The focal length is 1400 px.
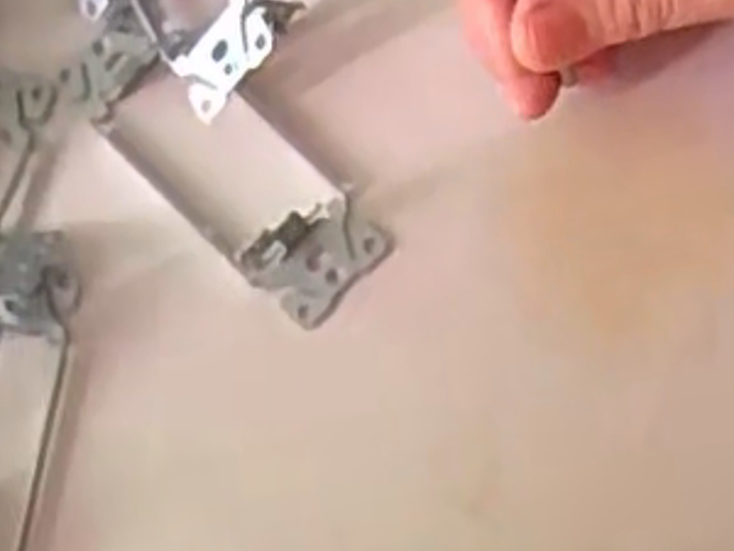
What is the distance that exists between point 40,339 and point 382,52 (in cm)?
12.4

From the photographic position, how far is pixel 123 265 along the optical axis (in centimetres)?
39.4

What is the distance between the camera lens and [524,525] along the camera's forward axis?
14.21 inches

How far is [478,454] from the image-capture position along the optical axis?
0.367 m

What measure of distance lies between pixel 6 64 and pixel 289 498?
150 millimetres

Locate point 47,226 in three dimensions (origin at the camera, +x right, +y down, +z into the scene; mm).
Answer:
(-89, -13, 401)

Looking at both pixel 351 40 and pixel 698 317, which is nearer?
pixel 698 317

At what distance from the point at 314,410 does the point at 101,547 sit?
2.67 inches

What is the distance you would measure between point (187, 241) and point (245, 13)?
0.064m

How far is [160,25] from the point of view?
0.411 m

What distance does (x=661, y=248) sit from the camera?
369mm

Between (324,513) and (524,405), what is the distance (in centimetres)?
6.0

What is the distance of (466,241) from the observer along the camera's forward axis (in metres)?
0.381

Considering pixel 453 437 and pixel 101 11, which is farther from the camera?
pixel 101 11

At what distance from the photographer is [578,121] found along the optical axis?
381mm

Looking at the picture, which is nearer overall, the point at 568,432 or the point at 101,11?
the point at 568,432

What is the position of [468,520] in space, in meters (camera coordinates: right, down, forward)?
(0.027, 0.064, 0.364)

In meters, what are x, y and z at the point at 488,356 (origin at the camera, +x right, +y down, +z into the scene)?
(0.032, 0.022, 0.372)

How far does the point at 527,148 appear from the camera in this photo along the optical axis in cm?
38.3

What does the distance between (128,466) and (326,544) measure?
5.8 cm

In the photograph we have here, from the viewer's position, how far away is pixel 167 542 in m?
0.374
